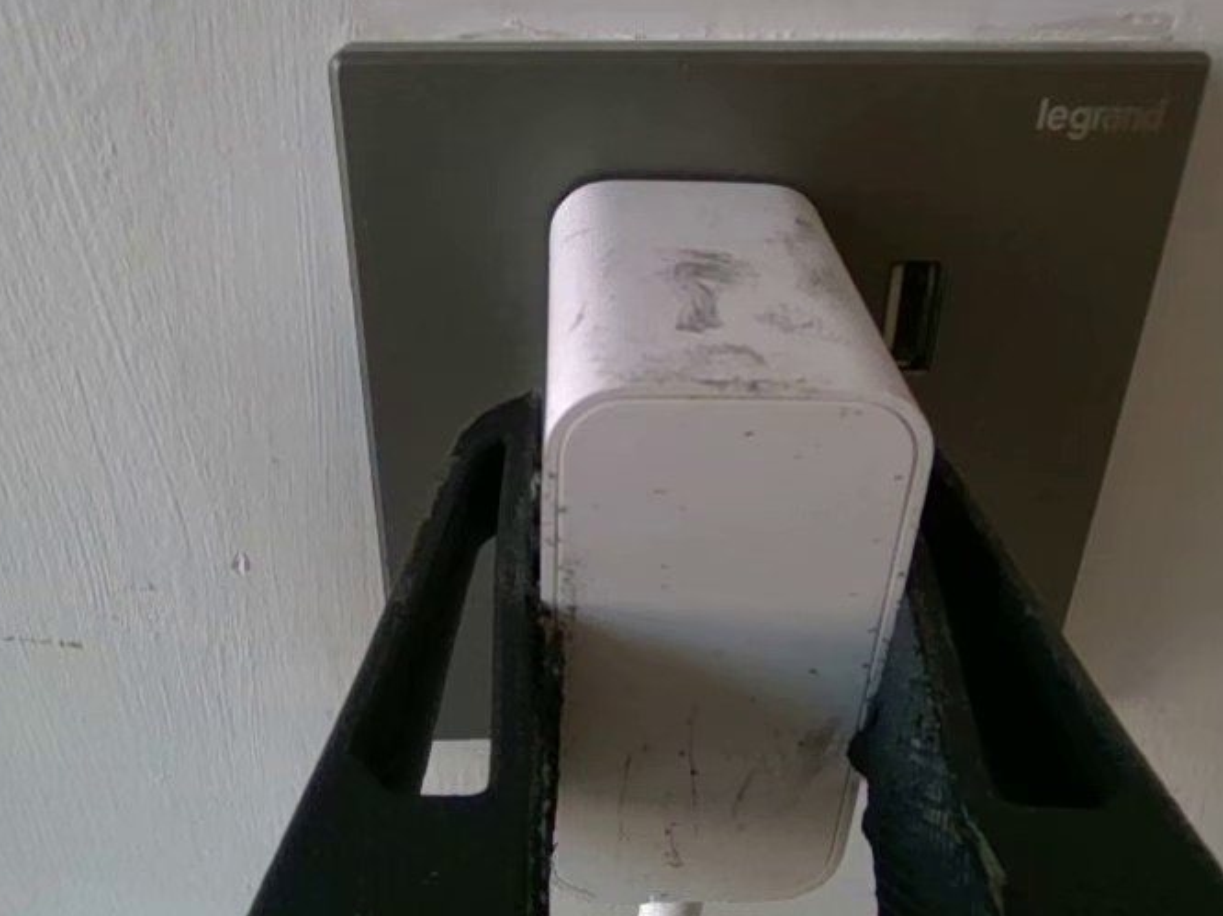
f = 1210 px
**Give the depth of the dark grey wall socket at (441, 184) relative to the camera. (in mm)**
124

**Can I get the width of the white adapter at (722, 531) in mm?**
29

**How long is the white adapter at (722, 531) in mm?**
71

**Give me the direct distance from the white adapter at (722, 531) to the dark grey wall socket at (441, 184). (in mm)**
52

